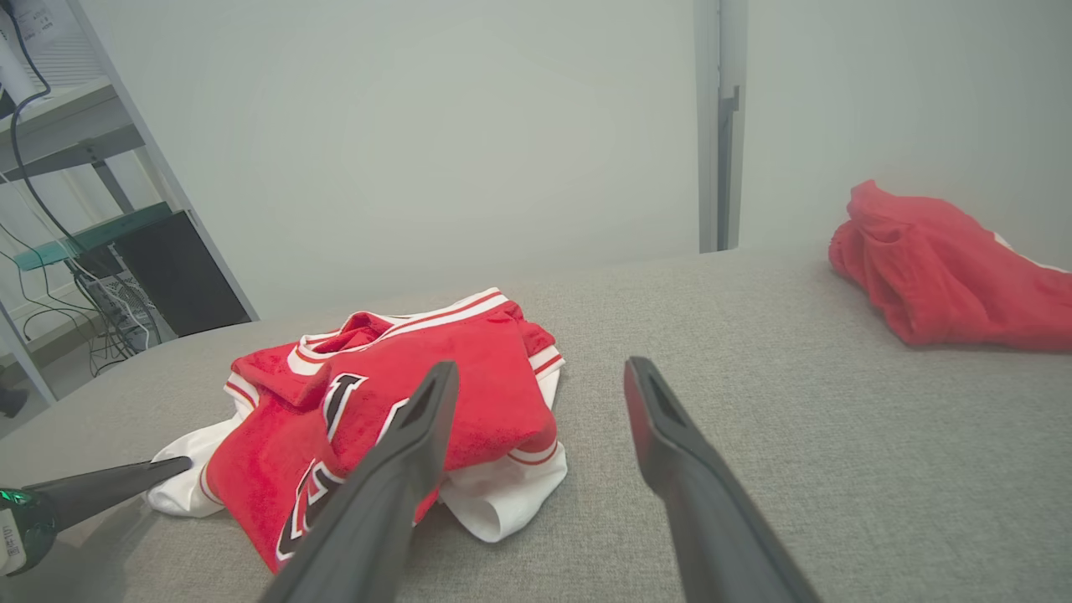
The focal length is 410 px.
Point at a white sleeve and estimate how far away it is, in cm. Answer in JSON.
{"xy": [492, 492], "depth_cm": 20.3}
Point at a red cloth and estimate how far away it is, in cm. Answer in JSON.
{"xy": [958, 291], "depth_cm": 24.1}
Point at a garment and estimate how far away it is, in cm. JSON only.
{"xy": [288, 424], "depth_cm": 24.3}
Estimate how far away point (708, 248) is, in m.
0.739
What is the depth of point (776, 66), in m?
0.586
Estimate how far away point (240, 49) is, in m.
0.646
